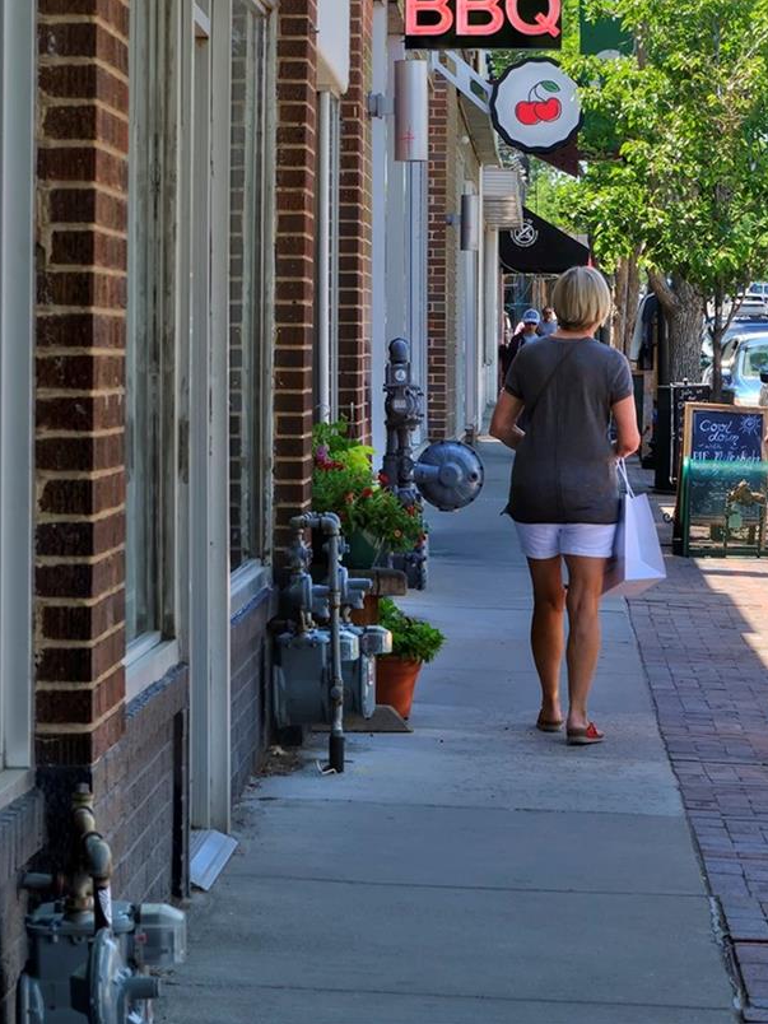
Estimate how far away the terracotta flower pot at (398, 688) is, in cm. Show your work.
Edges: (403, 657), (403, 721)
Physical size: about 26.2 cm
Apparent size = 721 - 657 = 64 px
Focal length: about 2300 px
Depth = focal length * physical size / apparent size = 2300 * 26.2 / 64 = 941.6 cm
